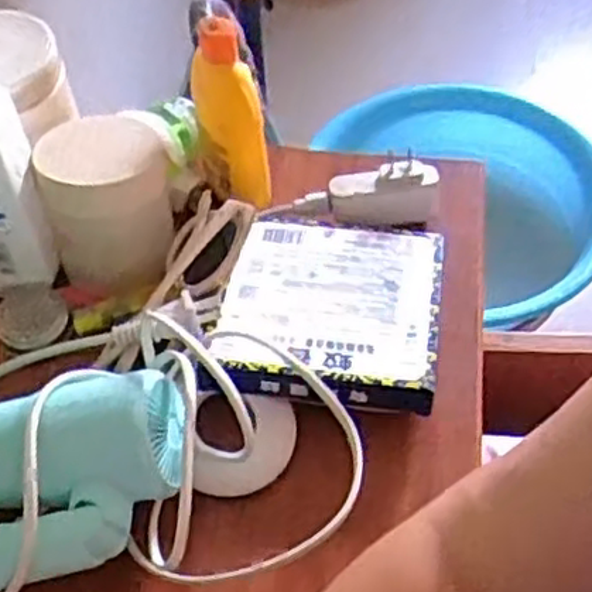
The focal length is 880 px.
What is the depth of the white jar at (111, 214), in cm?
56.2
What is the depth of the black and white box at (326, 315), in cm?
55.1
